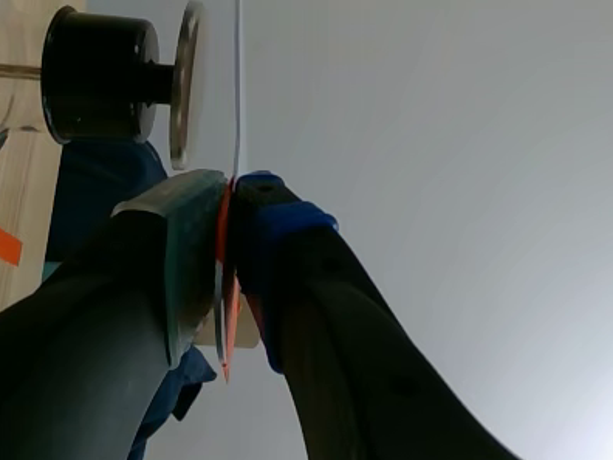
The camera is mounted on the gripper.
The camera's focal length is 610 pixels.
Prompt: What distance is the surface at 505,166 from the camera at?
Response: Roughly 105.2 centimeters.

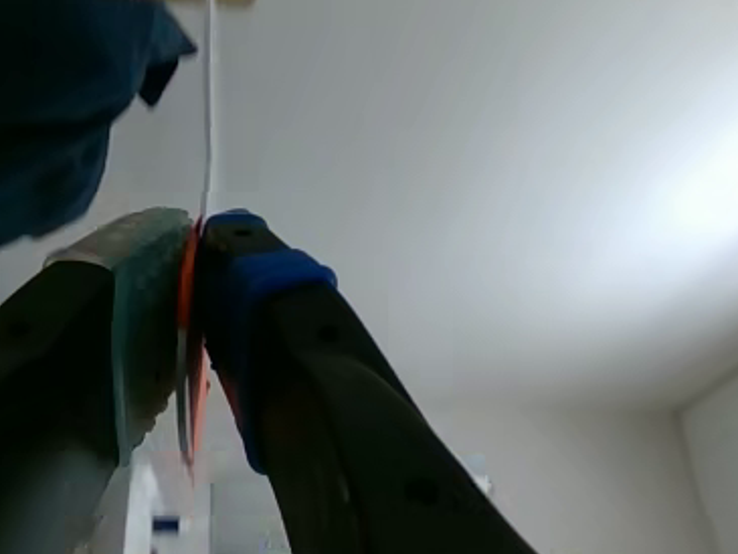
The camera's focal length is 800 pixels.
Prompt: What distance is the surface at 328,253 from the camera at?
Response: Roughly 181.0 centimeters.

